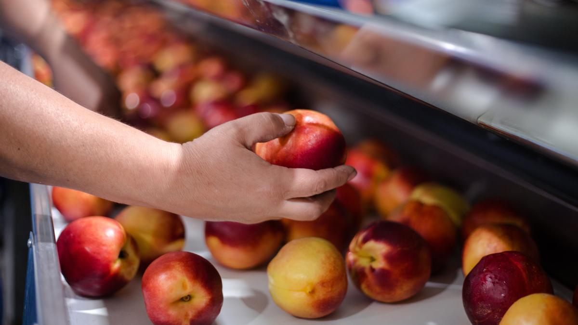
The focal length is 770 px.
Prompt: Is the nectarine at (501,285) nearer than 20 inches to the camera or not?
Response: No.

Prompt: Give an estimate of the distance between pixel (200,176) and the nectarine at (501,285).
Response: 9.9 inches.

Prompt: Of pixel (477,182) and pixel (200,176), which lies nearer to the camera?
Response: Pixel (200,176).

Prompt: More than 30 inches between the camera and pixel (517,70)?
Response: No.

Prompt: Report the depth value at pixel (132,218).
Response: 29.0 inches.

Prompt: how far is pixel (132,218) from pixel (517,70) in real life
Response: 16.1 inches.

